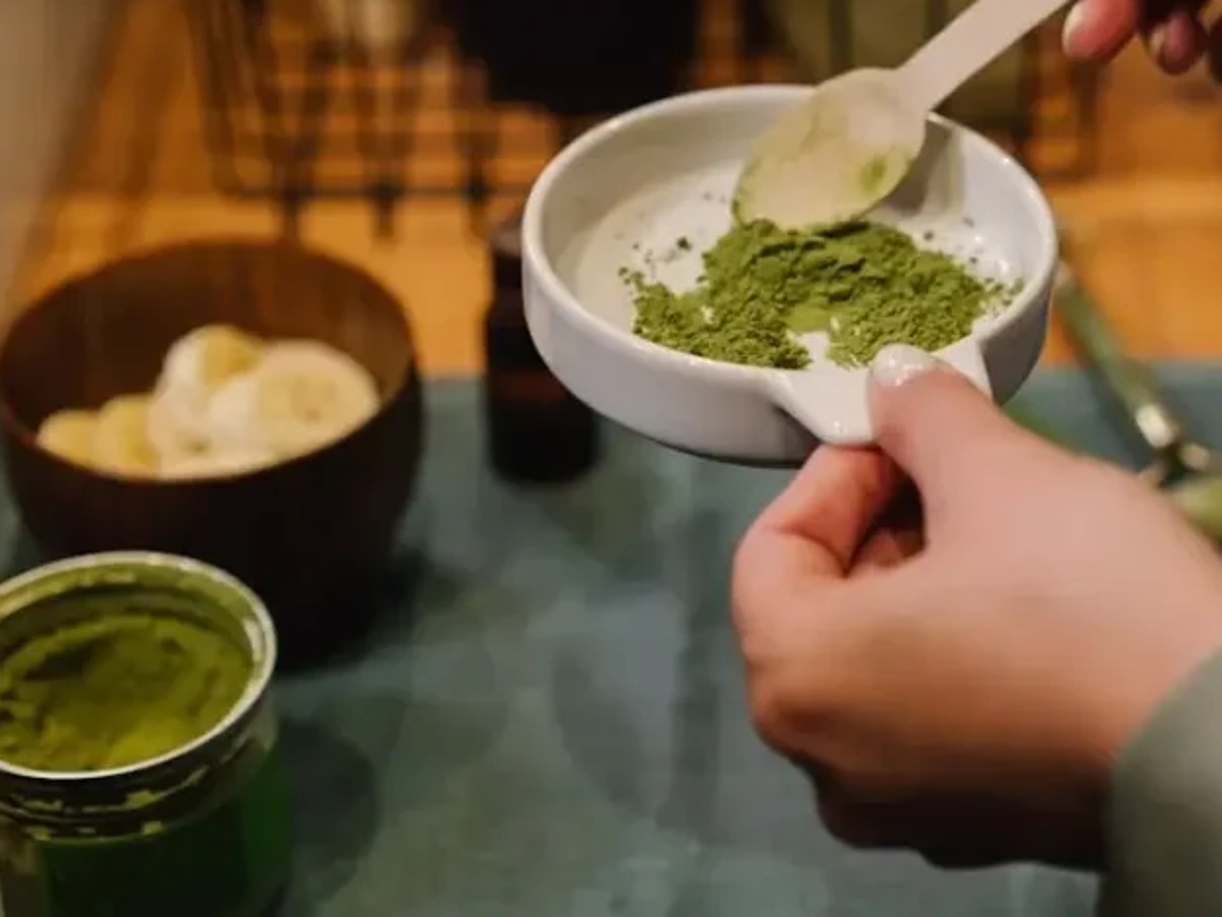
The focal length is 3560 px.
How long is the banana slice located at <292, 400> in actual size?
4.4 centimetres

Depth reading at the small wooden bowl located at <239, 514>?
86.6 centimetres

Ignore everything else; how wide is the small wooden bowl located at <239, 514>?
10.8 centimetres

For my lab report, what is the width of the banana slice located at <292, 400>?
2.9 centimetres

